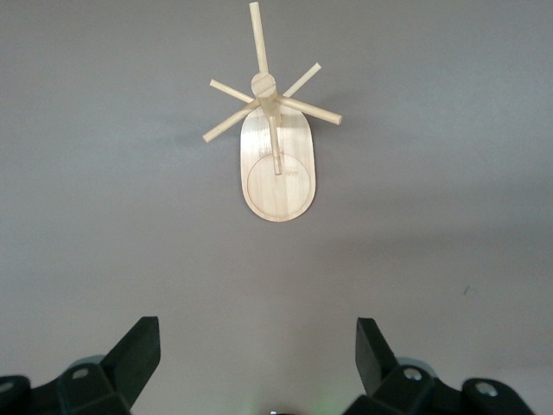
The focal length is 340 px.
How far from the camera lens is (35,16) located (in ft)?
1.98

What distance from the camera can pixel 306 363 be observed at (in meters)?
0.68

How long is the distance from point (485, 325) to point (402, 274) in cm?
20.1

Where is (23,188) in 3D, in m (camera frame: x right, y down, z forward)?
(-0.497, -0.045, 0.646)

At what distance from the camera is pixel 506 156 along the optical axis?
0.62m

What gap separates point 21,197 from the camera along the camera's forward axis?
2.129 feet

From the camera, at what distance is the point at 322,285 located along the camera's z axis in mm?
661

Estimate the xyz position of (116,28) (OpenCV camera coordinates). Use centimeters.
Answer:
(-29.6, -33.0, 60.2)

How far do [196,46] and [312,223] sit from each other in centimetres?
38.9

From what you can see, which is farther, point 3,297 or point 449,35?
point 3,297

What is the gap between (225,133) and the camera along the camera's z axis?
62.4 centimetres

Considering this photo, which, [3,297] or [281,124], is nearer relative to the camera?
[281,124]

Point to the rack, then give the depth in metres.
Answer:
(276, 172), 0.616 metres

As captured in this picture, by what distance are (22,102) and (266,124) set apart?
1.517 feet

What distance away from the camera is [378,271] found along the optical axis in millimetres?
655

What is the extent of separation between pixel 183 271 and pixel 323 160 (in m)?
0.35

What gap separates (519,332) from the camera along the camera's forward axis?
66.5 centimetres
